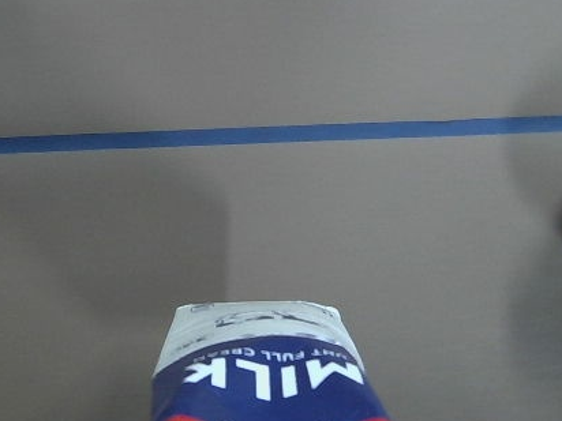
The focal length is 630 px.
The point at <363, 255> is 0.0 cm above the table.
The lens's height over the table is 36.9 cm.
